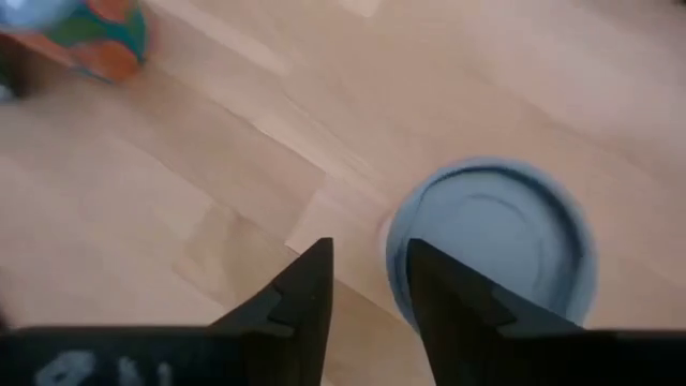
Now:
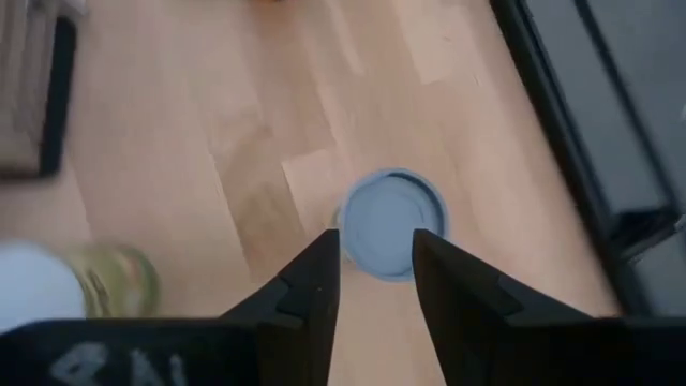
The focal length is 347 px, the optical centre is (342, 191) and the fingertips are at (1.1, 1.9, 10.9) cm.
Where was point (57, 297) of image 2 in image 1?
out of view
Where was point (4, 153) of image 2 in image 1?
out of view
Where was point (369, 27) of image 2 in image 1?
[253, 7]
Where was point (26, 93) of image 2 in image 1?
out of view
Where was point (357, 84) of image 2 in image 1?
[304, 87]
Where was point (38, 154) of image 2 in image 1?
out of view
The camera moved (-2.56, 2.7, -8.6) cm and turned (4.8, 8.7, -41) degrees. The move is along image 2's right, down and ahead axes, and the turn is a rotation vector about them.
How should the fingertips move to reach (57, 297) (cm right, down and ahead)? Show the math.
Match in image 1: out of view, so can't triangulate
Estimated depth ≈ 14.5 cm
Right of the camera ≈ -12.1 cm
Down from the camera ≈ 4.5 cm
From the fingertips = (right, down, depth) - fingertips = (-12.1, 4.5, 14.5) - (1.1, 1.9, 10.9) = (-13.2, 2.6, 3.6) cm
Between the fingers? no
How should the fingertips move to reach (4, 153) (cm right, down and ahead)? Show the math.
Match in image 1: out of view, so can't triangulate
Estimated depth ≈ 21.6 cm
Right of the camera ≈ -21.3 cm
Down from the camera ≈ -2.4 cm
From the fingertips = (right, down, depth) - fingertips = (-21.3, -2.4, 21.6) - (1.1, 1.9, 10.9) = (-22.4, -4.3, 10.7) cm
Between the fingers? no
